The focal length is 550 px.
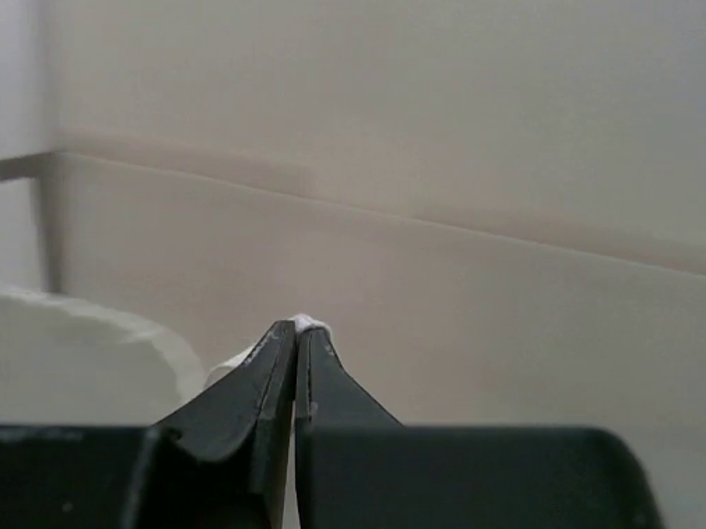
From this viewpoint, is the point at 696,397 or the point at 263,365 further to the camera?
the point at 696,397

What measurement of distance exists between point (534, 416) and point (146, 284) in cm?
65.0

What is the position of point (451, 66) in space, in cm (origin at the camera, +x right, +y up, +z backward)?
(12.1, 24.4, -68.3)

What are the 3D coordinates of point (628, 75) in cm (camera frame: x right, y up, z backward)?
(30.6, 21.0, -62.7)

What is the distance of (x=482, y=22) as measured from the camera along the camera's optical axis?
66.0cm

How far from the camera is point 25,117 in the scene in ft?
2.87

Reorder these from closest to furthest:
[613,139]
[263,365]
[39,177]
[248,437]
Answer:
[248,437]
[263,365]
[613,139]
[39,177]

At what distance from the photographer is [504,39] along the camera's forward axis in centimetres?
65.7

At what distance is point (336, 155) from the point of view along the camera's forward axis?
75.7 cm

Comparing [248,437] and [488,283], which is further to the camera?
[488,283]

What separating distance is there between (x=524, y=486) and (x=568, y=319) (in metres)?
0.73

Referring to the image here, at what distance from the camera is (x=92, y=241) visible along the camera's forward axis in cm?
93.6

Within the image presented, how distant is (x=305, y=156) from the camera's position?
772mm

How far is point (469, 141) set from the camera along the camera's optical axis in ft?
2.29

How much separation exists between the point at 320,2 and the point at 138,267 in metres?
0.52

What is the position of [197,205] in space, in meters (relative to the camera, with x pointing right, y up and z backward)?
(-0.246, 0.093, -0.848)

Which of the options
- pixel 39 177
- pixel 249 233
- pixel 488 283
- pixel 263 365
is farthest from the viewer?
pixel 39 177

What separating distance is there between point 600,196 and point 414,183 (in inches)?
8.89

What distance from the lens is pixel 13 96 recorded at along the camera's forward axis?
2.773 feet

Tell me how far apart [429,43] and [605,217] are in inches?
11.83

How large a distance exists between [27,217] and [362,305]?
2.044 feet

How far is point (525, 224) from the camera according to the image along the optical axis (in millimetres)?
702

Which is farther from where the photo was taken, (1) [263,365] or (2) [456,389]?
(2) [456,389]
